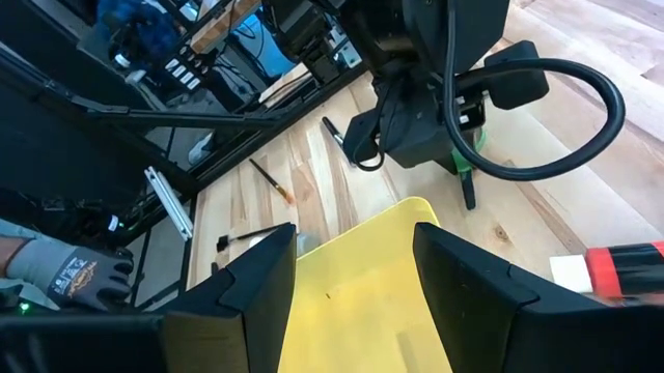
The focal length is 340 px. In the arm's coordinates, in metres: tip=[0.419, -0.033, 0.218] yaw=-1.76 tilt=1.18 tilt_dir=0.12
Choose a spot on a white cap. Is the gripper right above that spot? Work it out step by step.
White cap: pixel (571, 274)
Where the gripper would land: (528, 370)
Offset right in the image ≈ 0.054 m
Offset up in the image ≈ 0.050 m
Image right, in the arm's axes = (cos(yaw), sin(yaw)) = (cos(-1.76), sin(-1.76)) = (-0.188, -0.982)
Image up, in the arm's axes = (-sin(yaw), cos(yaw)) = (0.982, -0.188)
Move = offset right · image right + offset up · image up = 0.054 · (-0.188, -0.982) + 0.050 · (0.982, -0.188) = (0.039, -0.062) m
Goal = tip + move = (0.419, -0.033) + (0.039, -0.062) = (0.458, -0.095) m
Distance to move = √(0.039² + (-0.062)²) = 0.073 m
Lined up (within 0.02 m)? 0.073 ≥ 0.02, so no
